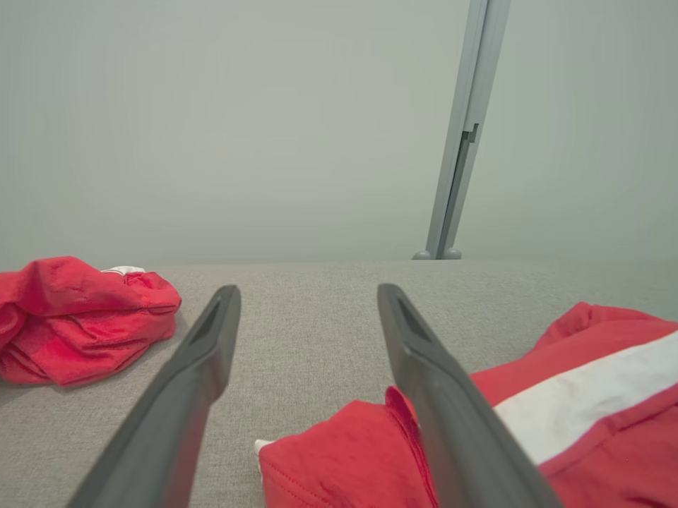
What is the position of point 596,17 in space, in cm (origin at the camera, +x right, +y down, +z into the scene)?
(45.1, -41.6, 62.6)

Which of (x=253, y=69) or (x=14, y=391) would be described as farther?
(x=253, y=69)

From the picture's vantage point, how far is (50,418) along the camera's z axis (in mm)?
219

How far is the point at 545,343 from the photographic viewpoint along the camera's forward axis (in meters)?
0.27

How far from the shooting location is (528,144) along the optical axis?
0.72 metres

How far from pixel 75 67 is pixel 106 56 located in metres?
0.06

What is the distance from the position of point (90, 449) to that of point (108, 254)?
0.61m

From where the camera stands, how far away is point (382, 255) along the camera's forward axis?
2.525 ft

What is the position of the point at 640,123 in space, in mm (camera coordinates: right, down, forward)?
(602, -261, 716)

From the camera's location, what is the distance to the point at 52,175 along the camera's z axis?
618mm

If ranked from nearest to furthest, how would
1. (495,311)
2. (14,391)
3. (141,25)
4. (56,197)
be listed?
(14,391)
(495,311)
(141,25)
(56,197)

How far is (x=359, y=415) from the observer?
0.19 metres

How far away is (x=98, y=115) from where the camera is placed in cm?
58.8

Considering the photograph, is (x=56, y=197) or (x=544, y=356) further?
(x=56, y=197)

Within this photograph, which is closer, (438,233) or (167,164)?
(167,164)

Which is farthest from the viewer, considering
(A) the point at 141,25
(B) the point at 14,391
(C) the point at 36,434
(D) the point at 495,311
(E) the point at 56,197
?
(E) the point at 56,197

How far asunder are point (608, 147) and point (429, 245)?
1.332ft

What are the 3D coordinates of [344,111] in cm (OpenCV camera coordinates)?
(1.0, -25.9, 64.2)

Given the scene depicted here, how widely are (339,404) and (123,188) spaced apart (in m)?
0.62

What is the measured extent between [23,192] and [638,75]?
3.907ft

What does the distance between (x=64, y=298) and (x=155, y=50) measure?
50.1 cm

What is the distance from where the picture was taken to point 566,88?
675mm

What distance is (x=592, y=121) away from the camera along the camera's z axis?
0.71m
